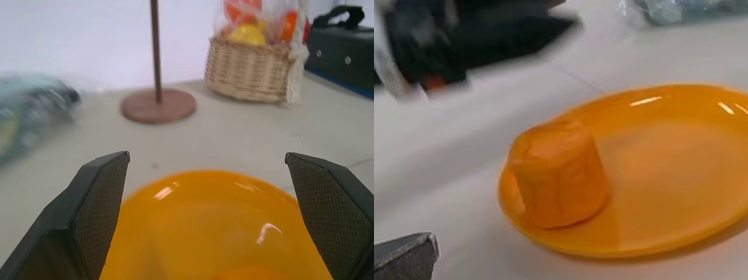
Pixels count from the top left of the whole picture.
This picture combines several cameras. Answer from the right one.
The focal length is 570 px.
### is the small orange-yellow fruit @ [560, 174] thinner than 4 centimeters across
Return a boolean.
false

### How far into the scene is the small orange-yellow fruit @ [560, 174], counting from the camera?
about 34.6 centimeters

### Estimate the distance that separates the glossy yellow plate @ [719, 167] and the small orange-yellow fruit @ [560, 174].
about 11.1 centimeters

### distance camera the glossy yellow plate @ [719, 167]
about 37.9 centimeters

